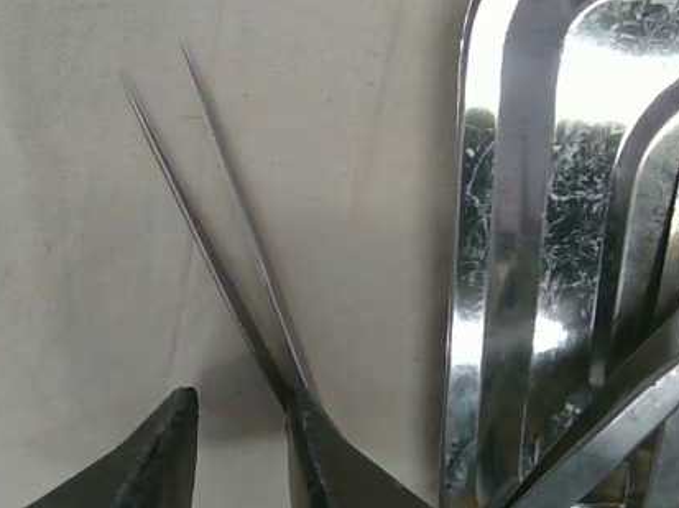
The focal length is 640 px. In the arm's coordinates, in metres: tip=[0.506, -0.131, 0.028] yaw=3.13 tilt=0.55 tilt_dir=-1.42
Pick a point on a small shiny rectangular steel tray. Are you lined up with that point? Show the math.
Small shiny rectangular steel tray: at (632, 23)
Spot straight below the gripper: (248, 381)
Offset right in the image ≈ 0.076 m
Offset up in the image ≈ 0.081 m
Image right, in the arm's axes = (cos(yaw), sin(yaw)) = (cos(3.13), sin(3.13)) = (-1.000, 0.012)
Image up, in the arm's axes = (-sin(yaw), cos(yaw)) = (-0.012, -1.000)
Move = offset right · image right + offset up · image up = 0.076 · (-1.000, 0.012) + 0.081 · (-0.012, -1.000) = (-0.077, -0.080) m
Goal = tip + move = (0.506, -0.131) + (-0.077, -0.080) = (0.429, -0.211) m
Length of the move = √((-0.077)² + (-0.080)²) = 0.111 m
Lined up (within 0.02 m)? 0.111 ≥ 0.02, so no
